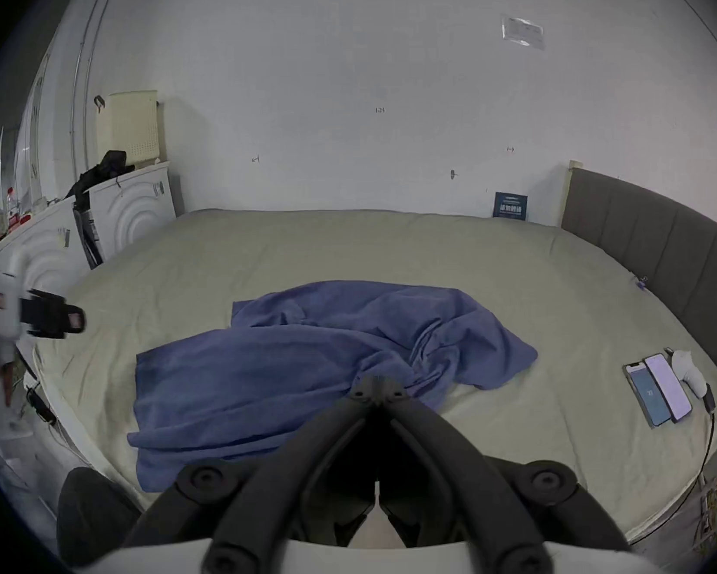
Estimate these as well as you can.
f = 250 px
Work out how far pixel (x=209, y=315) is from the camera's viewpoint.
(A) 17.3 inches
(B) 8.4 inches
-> A
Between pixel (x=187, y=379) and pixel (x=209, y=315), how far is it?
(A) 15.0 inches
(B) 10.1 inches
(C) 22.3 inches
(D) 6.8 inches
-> D
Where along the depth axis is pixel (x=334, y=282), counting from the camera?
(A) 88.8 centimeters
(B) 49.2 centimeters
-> B
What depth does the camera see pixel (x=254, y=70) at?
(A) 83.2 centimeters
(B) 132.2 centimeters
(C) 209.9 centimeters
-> A
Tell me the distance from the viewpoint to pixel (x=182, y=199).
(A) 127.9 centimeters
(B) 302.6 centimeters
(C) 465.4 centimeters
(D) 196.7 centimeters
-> A
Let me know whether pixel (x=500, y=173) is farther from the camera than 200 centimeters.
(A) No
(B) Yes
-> A
